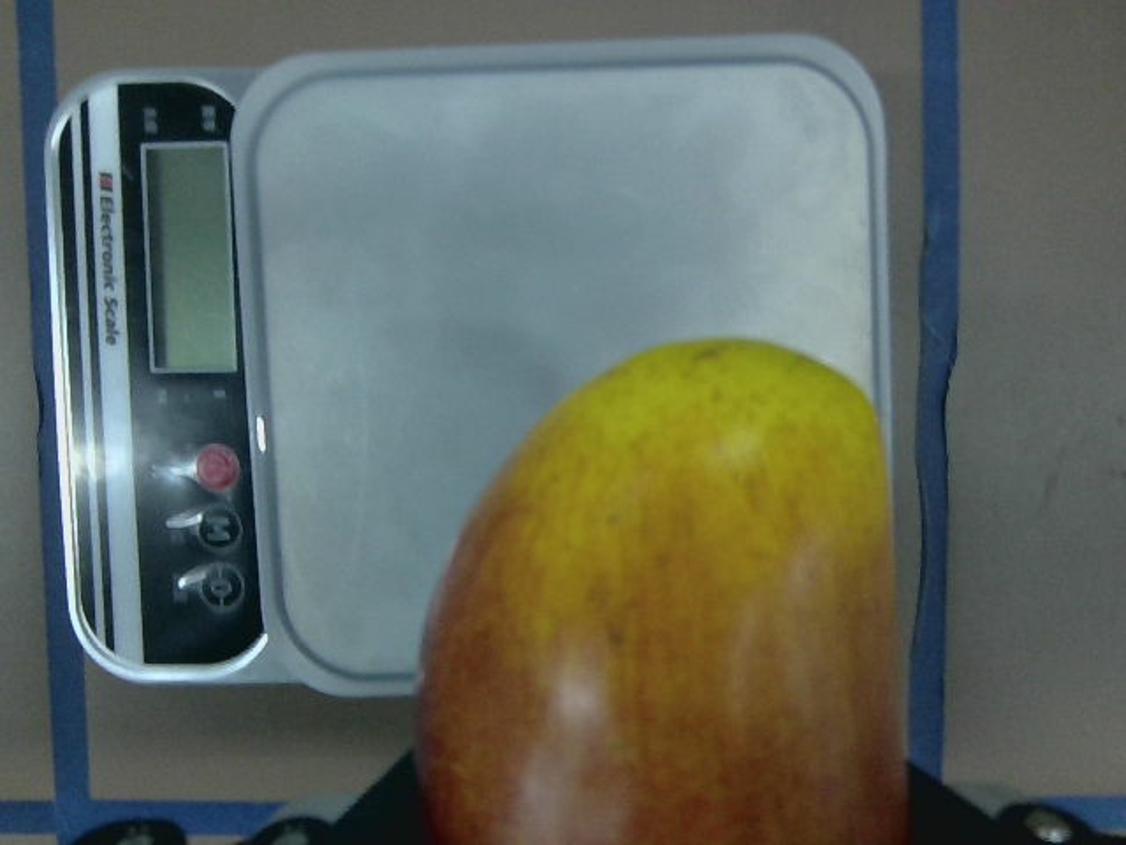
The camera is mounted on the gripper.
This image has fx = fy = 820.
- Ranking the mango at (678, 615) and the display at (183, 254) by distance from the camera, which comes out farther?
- The display sits farther back.
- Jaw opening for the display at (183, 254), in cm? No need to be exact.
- 2 cm
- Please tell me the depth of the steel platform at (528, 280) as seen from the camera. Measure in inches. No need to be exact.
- Roughly 7 in from the viewpoint.
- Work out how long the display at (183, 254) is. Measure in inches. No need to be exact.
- My estimate is 2 in.
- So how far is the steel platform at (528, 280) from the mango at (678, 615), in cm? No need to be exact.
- Estimated: 10 cm.
